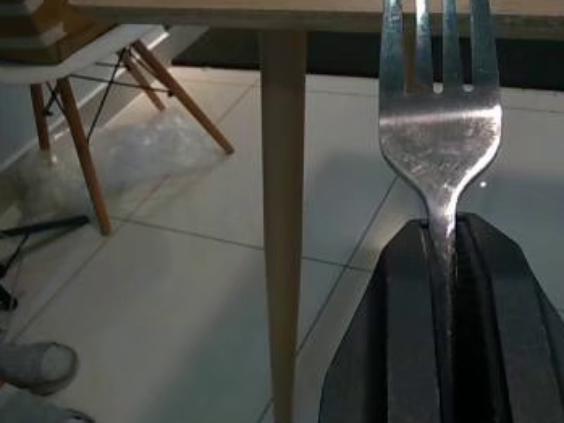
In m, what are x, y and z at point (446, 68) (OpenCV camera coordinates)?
(0.032, -0.027, 0.121)

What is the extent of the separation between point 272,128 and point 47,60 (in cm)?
65.8

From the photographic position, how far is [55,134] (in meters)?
1.618

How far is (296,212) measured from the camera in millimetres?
777

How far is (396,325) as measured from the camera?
7.3cm

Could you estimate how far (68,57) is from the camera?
1.205 metres

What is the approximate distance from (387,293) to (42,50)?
47.94 inches

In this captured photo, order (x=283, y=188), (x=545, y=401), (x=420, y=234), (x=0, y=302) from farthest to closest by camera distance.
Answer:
(x=0, y=302) → (x=283, y=188) → (x=420, y=234) → (x=545, y=401)

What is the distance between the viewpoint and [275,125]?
2.304ft

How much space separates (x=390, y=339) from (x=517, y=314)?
17mm

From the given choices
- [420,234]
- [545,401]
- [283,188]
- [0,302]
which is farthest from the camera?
[0,302]

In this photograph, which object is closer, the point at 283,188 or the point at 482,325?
the point at 482,325

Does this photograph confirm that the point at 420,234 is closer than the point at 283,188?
Yes

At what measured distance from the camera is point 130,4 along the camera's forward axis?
1.805 ft

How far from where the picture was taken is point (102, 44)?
1.228 meters

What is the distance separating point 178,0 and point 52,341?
2.902 ft

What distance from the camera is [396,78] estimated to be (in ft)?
0.396

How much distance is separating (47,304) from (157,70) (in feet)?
1.676

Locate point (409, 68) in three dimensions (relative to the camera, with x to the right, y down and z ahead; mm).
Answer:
(26, -30, 132)

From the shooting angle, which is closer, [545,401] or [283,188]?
[545,401]

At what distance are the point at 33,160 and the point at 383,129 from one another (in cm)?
156.8

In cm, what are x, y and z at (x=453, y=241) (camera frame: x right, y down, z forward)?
(2.5, 0.4, 9.4)

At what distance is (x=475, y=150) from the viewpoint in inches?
4.36
